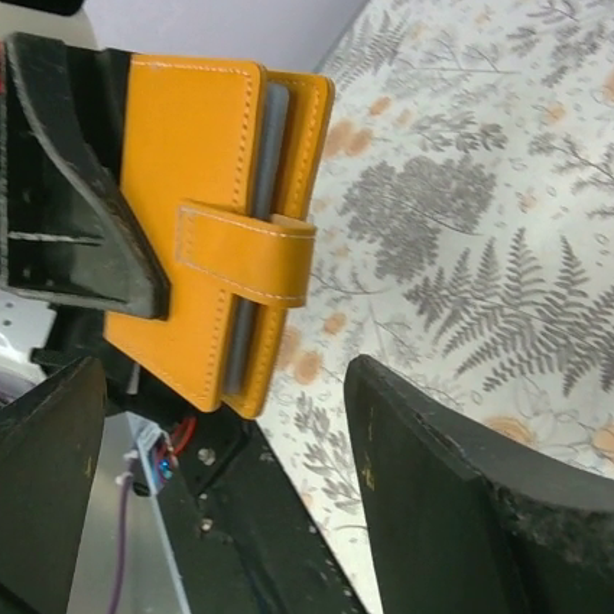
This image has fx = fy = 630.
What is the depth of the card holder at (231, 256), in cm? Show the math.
Physical size ≈ 10.2 cm
Edges: (189, 400), (234, 61)
Size in pixels = √((234 - 189)² + (400 - 61)²) = 342 px
Depth = focal length × physical size / size in pixels = 630 × 10.2 / 342 = 18.8 cm
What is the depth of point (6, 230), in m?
0.241
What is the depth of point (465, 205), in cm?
42.7
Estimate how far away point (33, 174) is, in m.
0.244
